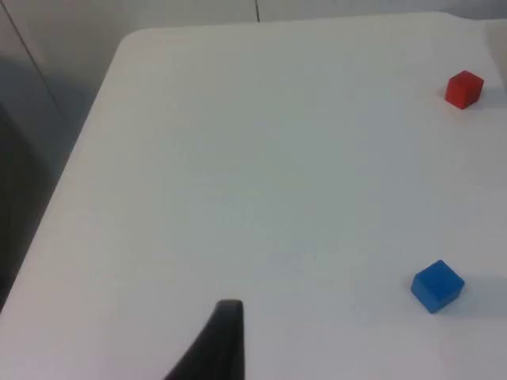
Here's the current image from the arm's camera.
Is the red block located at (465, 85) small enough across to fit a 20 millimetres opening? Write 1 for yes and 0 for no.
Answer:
0
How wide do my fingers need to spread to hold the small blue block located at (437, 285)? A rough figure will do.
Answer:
38 millimetres
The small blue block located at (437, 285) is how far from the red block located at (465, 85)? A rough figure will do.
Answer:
265 millimetres
